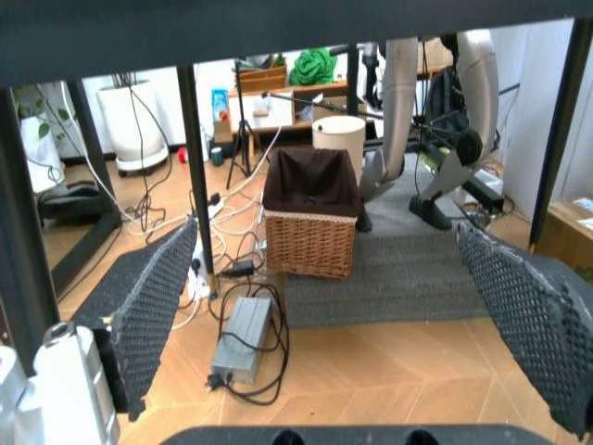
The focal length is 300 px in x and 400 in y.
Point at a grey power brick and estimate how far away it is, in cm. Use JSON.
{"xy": [247, 324], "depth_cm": 102.6}
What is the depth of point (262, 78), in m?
2.216
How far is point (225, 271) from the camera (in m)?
1.300
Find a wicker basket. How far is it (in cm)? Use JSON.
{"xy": [308, 243], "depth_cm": 100.8}
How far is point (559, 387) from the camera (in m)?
0.082
